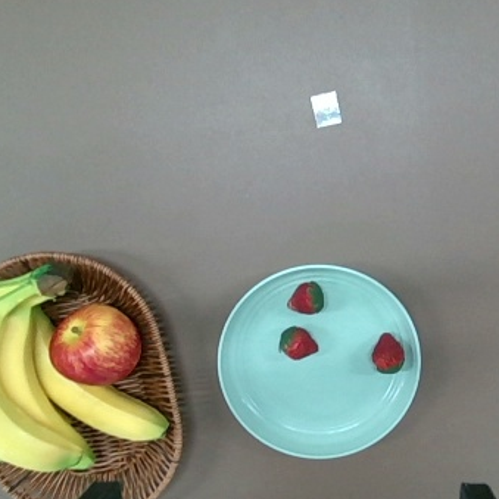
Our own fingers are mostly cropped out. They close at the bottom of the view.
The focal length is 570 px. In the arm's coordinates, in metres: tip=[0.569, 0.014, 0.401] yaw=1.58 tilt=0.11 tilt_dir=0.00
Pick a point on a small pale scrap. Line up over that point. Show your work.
Small pale scrap: at (326, 105)
Spot straight below the gripper: (318, 264)
Error right in the picture ≈ 0.010 m
Error up in the picture ≈ 0.148 m
Picture right, in the arm's axes = (cos(yaw), sin(yaw)) = (cos(1.58), sin(1.58)) = (-0.009, 1.000)
Picture up, in the arm's axes = (-sin(yaw), cos(yaw)) = (-1.000, -0.009)
Move = error right × picture right + error up × picture up = 0.010 × (-0.009, 1.000) + 0.148 × (-1.000, -0.009) = (-0.148, 0.009) m
Target = tip + move = (0.569, 0.014) + (-0.148, 0.009) = (0.421, 0.023) m
Length of the move = √((-0.148)² + 0.009²) = 0.148 m
Already lined up (within 0.02 m)? 0.148 ≥ 0.02, so no
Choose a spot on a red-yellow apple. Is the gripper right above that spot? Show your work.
Red-yellow apple: at (96, 343)
Spot straight below the gripper: (318, 264)
Error right in the picture ≈ -0.194 m
Error up in the picture ≈ -0.057 m
Picture right, in the arm's axes = (cos(yaw), sin(yaw)) = (cos(1.58), sin(1.58)) = (-0.009, 1.000)
Picture up, in the arm's axes = (-sin(yaw), cos(yaw)) = (-1.000, -0.009)
Move = error right × picture right + error up × picture up = -0.194 × (-0.009, 1.000) + (-0.057) × (-1.000, -0.009) = (0.059, -0.193) m
Target = tip + move = (0.569, 0.014) + (0.059, -0.193) = (0.628, -0.179) m
Length of the move = √(0.059² + (-0.193)²) = 0.202 m
Lined up (within 0.02 m)? 0.202 ≥ 0.02, so no
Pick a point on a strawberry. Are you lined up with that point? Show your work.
Strawberry: at (296, 343)
Spot straight below the gripper: (318, 264)
Error right in the picture ≈ -0.022 m
Error up in the picture ≈ -0.075 m
Picture right, in the arm's axes = (cos(yaw), sin(yaw)) = (cos(1.58), sin(1.58)) = (-0.009, 1.000)
Picture up, in the arm's axes = (-sin(yaw), cos(yaw)) = (-1.000, -0.009)
Move = error right × picture right + error up × picture up = -0.022 × (-0.009, 1.000) + (-0.075) × (-1.000, -0.009) = (0.075, -0.021) m
Target = tip + move = (0.569, 0.014) + (0.075, -0.021) = (0.644, -0.007) m
Length of the move = √(0.075² + (-0.021)²) = 0.078 m
Lined up (within 0.02 m)? 0.078 ≥ 0.02, so no
